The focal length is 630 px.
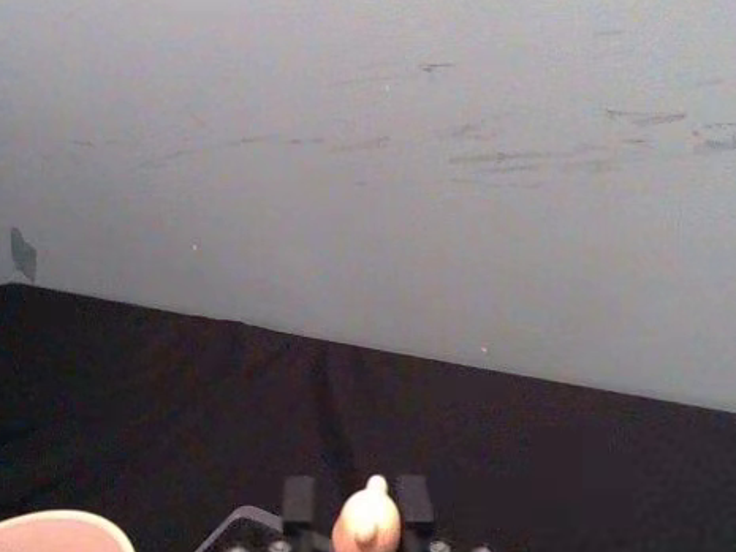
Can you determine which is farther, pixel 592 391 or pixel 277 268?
pixel 277 268

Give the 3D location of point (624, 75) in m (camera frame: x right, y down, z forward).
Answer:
(0.137, -0.108, 0.347)

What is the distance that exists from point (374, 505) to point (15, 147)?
27.41 inches

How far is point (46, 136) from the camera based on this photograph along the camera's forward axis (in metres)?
0.637

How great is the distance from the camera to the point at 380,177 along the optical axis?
45.4 cm

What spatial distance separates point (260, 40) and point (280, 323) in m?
0.248

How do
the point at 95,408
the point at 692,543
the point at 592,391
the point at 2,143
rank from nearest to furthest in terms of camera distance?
1. the point at 692,543
2. the point at 592,391
3. the point at 95,408
4. the point at 2,143

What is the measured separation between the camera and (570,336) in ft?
1.421

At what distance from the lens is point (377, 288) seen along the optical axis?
501 mm

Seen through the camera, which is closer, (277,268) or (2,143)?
(277,268)

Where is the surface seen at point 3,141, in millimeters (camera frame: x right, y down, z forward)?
(-414, -154, 685)

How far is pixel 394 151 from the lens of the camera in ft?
1.439

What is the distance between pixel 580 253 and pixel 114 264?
501mm

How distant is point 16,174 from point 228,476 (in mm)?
502

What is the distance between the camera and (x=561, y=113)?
1.222 feet

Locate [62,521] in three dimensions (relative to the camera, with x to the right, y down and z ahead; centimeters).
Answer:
(-14.6, 11.7, 28.3)

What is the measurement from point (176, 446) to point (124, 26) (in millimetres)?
348

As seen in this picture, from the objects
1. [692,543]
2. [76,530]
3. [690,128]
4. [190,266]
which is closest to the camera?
[76,530]

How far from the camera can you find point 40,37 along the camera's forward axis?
1.880 ft

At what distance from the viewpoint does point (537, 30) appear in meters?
0.359

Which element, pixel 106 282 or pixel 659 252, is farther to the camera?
pixel 106 282

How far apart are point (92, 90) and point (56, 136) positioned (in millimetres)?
94

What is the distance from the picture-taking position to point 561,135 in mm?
378
